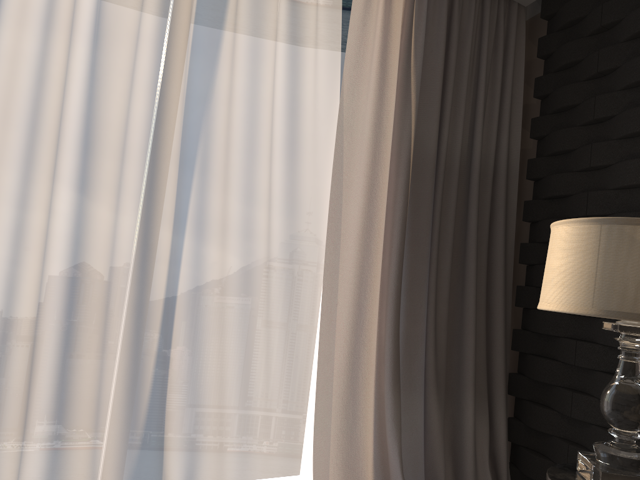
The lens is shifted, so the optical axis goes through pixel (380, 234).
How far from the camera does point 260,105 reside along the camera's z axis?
201cm

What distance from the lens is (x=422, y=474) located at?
2.23m

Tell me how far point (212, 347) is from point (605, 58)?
74.6 inches

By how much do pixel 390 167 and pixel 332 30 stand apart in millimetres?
601

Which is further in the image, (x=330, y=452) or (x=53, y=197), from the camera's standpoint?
(x=330, y=452)

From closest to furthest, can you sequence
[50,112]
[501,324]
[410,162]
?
1. [50,112]
2. [410,162]
3. [501,324]

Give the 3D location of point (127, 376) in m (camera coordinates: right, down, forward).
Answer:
(-0.83, 0.46, 1.80)

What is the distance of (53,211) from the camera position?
5.57 feet

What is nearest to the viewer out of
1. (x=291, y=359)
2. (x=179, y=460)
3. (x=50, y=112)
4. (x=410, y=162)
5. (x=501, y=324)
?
(x=50, y=112)

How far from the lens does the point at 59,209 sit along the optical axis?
172 centimetres

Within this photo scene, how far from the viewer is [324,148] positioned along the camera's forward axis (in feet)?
7.19

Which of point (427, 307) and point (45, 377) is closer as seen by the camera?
point (45, 377)

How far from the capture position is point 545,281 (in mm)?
1404

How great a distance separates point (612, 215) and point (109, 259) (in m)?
1.78

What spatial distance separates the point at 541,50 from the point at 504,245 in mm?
954

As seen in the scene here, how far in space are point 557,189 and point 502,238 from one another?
0.34 m

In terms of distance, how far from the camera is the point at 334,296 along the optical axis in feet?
7.11

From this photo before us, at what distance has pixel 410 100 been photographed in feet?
7.60

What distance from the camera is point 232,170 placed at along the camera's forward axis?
1.99 meters

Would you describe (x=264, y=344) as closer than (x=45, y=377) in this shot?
No

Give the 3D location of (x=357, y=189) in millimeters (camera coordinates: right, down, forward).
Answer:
(-94, -184, 2228)

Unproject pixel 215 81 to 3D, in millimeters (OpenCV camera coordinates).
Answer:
(-578, -536, 1925)

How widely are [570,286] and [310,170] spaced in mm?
1164
